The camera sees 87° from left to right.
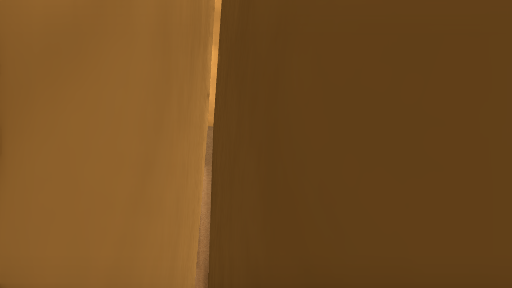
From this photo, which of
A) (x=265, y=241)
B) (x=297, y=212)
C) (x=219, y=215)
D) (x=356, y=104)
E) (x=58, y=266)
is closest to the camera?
(x=58, y=266)

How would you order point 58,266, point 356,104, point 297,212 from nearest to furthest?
point 58,266
point 356,104
point 297,212

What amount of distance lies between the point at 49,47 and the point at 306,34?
5.84 inches

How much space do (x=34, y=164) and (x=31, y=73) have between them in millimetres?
21

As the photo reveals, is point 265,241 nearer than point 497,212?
No

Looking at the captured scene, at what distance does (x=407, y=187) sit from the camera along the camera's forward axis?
0.081 m

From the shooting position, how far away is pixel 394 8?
9.2 cm

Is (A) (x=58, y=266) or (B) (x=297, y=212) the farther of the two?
(B) (x=297, y=212)

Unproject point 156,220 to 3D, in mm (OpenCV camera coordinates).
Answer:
(-87, 67, 237)

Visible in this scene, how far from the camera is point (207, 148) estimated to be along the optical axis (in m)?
4.194

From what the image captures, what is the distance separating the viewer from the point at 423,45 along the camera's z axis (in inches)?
3.08

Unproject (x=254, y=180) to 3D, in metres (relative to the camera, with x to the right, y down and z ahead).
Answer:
(-0.002, 0.046, 0.341)

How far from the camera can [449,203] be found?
0.067m

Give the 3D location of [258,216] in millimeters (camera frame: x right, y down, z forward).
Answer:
(3, 81, 302)

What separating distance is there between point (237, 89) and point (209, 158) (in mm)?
3336

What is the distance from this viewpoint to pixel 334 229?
0.125 m

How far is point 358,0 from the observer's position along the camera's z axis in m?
0.116

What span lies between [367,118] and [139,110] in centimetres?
12.3

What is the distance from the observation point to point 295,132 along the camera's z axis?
0.190m

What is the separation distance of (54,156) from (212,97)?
16.015ft

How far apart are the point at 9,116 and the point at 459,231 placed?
0.102 m

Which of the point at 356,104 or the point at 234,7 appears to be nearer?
the point at 356,104

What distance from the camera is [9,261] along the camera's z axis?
59 mm
